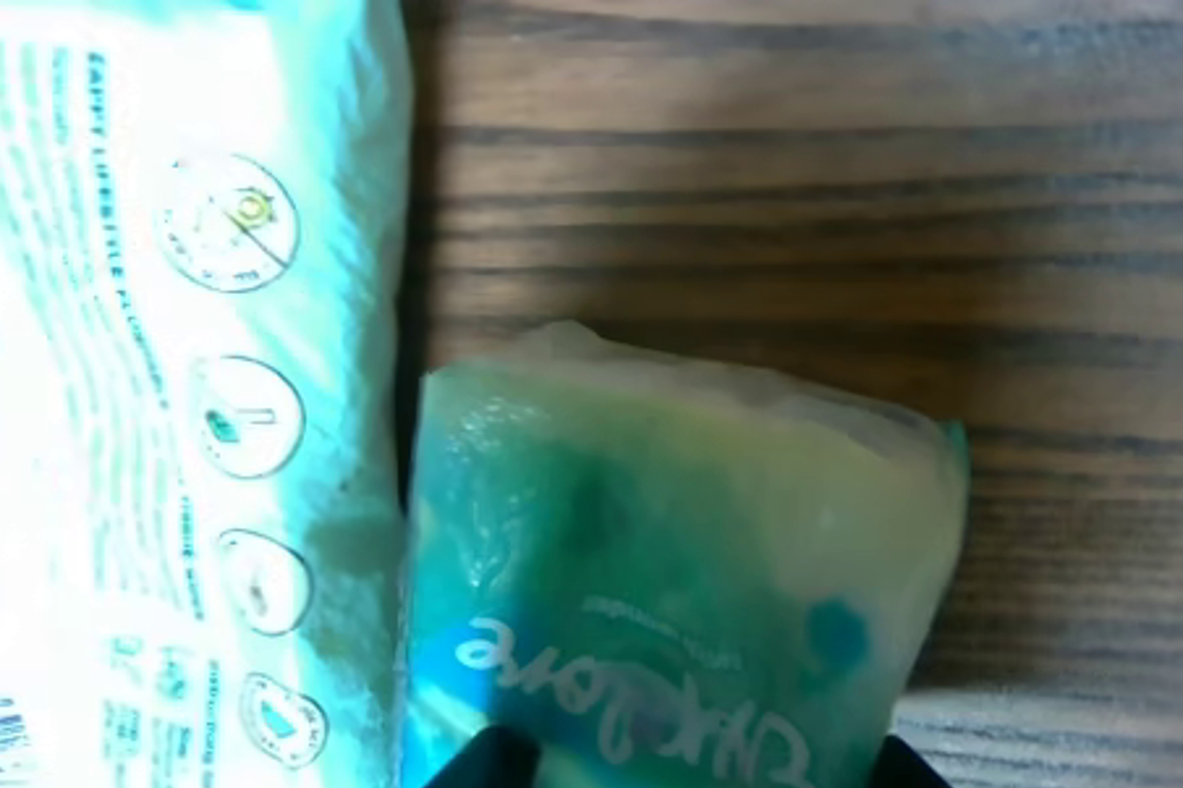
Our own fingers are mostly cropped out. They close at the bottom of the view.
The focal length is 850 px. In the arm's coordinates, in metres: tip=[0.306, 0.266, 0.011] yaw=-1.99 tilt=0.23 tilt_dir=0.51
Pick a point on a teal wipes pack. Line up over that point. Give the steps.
Teal wipes pack: at (684, 519)
Where the gripper would land: (712, 779)
Error right in the picture ≈ -0.001 m
Error up in the picture ≈ 0.032 m
Picture right, in the arm's axes = (cos(yaw), sin(yaw)) = (cos(-1.99), sin(-1.99)) = (-0.407, -0.913)
Picture up, in the arm's axes = (-sin(yaw), cos(yaw)) = (0.913, -0.407)
Move = error right · picture right + error up · picture up = -0.001 · (-0.407, -0.913) + 0.032 · (0.913, -0.407) = (0.030, -0.012) m
Goal = tip + move = (0.306, 0.266) + (0.030, -0.012) = (0.336, 0.254) m
Distance to move = √(0.030² + (-0.012)²) = 0.032 m
Lined up before moving (within 0.02 m)? 0.032 ≥ 0.02, so no
